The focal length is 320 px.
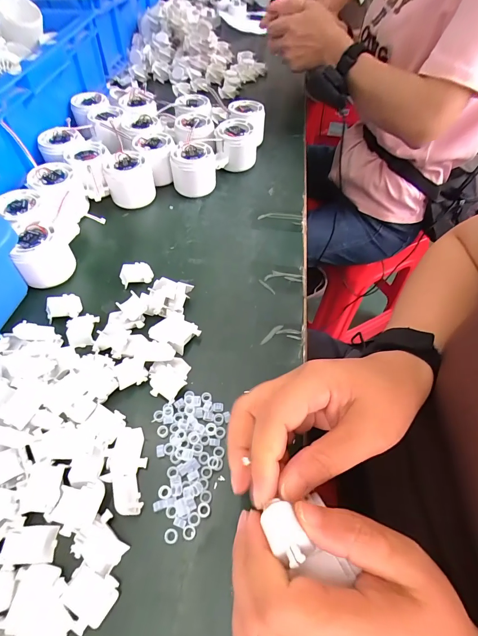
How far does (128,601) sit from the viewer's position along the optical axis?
0.20 metres

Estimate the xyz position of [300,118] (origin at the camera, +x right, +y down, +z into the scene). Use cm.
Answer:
(14.5, -47.5, 76.9)

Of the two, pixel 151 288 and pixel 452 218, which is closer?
pixel 151 288

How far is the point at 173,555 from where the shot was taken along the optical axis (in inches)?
8.62

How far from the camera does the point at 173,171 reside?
1.385 feet

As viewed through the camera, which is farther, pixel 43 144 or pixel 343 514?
pixel 43 144

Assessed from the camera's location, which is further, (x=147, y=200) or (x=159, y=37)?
(x=159, y=37)

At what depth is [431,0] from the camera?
1.584 ft

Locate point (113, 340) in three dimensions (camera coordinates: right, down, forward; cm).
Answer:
(-12.0, 2.2, 30.7)

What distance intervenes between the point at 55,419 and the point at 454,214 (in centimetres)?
80.1

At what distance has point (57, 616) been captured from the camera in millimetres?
193

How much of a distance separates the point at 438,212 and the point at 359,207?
16.4 cm

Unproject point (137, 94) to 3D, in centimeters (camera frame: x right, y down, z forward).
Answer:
(-16.0, -35.3, 50.6)

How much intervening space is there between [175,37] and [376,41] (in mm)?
397

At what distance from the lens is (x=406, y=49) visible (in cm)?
48.8

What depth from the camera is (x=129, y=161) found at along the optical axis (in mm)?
407

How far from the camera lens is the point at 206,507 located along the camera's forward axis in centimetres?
23.3

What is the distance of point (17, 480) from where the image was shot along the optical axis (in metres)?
0.24

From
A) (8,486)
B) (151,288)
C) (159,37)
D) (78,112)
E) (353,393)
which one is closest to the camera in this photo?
(353,393)

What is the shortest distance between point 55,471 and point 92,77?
622 millimetres

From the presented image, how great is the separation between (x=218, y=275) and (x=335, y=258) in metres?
0.45

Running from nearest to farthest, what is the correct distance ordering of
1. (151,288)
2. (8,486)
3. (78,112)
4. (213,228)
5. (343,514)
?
(343,514)
(8,486)
(151,288)
(213,228)
(78,112)

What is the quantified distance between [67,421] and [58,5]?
66.8cm
